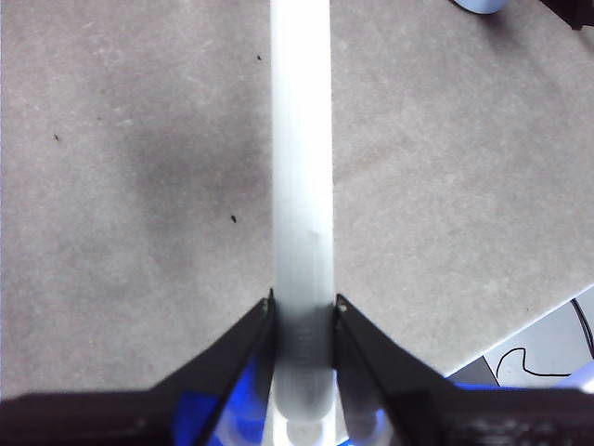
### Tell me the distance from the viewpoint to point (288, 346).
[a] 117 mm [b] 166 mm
a

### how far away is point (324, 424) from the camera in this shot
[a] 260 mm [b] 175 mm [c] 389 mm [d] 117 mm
d

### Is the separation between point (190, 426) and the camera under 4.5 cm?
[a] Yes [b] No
b

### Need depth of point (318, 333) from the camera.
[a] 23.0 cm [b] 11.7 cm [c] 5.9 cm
b

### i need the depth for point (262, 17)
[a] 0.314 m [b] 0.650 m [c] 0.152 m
a

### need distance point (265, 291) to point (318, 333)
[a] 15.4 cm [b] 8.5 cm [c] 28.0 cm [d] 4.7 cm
a

